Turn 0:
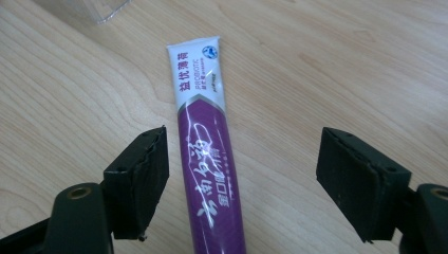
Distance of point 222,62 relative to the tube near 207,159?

A straight line from the tube near 207,159 to point 222,62 would be 0.092 metres long.

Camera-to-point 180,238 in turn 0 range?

Point 180,238 in turn 0 is at a depth of 0.148 metres.

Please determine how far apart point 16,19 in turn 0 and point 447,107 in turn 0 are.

The real-world distance between point 16,19 in turn 0 and point 447,107 in turn 0 is approximately 0.384 metres.

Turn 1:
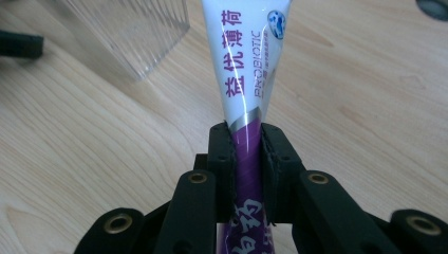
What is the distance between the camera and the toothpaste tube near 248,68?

In this image, the depth of the toothpaste tube near 248,68 is roughly 0.090 metres.

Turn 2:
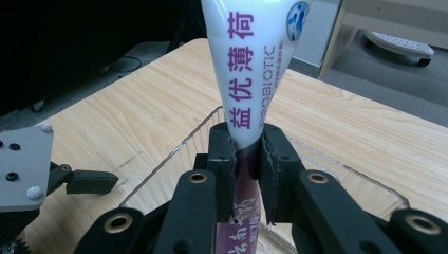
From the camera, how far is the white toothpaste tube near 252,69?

Looking through the camera, the white toothpaste tube near 252,69 is about 0.073 metres away.

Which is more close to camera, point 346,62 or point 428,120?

Between point 346,62 and point 428,120, the one that comes first in depth is point 428,120.

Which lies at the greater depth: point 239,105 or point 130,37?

When point 239,105 and point 130,37 are compared by camera distance, the farther is point 130,37.

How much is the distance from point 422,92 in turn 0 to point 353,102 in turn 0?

The vector from point 422,92 in turn 0 to point 353,102 in turn 0 has a length of 0.064 metres.

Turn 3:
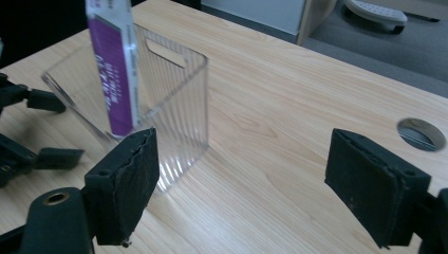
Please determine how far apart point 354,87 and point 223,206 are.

A straight line from point 354,87 to point 223,206 would be 0.247 metres long.

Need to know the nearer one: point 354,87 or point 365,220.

Looking at point 354,87 and point 365,220, what sits nearer the lens is point 365,220.

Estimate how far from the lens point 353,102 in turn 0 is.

The camera's distance to point 353,102 in turn 0 comes out to 0.190 metres.

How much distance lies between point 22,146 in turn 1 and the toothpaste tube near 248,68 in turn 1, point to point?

A straight line from point 22,146 in turn 1 to the toothpaste tube near 248,68 in turn 1 would be 0.223 metres long.

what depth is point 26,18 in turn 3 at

The scene depth at point 26,18 in turn 3 is 1.097 metres.

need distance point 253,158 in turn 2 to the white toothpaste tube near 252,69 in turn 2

distance from point 253,158 in turn 2 to the white toothpaste tube near 252,69 in turn 2 is roughly 0.036 metres

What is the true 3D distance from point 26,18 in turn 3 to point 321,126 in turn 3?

A straight line from point 26,18 in turn 3 to point 321,126 in turn 3 would be 1.439 metres long.

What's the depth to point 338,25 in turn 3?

From the look of it, point 338,25 in turn 3 is 1.522 metres from the camera.

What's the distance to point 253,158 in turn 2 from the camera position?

Looking through the camera, point 253,158 in turn 2 is about 0.091 metres away.

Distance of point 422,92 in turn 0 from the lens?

Point 422,92 in turn 0 lies at roughly 0.197 metres from the camera.

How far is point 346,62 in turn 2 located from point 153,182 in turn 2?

Point 346,62 in turn 2 and point 153,182 in turn 2 are 1.608 metres apart.

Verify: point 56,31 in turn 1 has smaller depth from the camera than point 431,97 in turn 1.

no

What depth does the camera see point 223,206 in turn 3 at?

The distance between the lens and point 223,206 in turn 3 is 0.221 metres.

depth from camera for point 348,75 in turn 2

Looking through the camera, point 348,75 in turn 2 is about 1.347 metres away.

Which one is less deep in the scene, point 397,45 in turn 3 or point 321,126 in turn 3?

Checking point 397,45 in turn 3 against point 321,126 in turn 3, the one with less depth is point 321,126 in turn 3.

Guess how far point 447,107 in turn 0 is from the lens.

From where the picture was taken, point 447,107 in turn 0 is about 0.193 metres away.

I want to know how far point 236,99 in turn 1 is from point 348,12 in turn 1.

The vector from point 236,99 in turn 1 to point 348,12 in turn 1 has a length of 0.208 metres.

